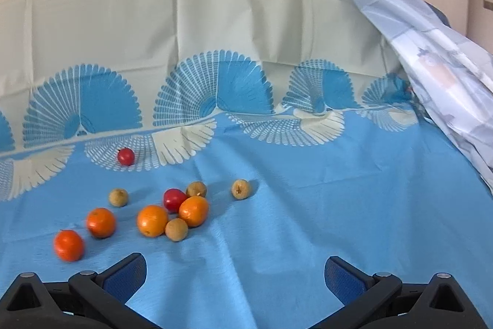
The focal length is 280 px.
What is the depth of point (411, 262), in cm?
26.2
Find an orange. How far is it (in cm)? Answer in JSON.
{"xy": [152, 218], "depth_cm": 30.2}
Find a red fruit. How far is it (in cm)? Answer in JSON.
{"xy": [175, 197], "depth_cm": 33.2}
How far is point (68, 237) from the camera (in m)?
0.265
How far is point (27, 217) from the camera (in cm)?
32.2
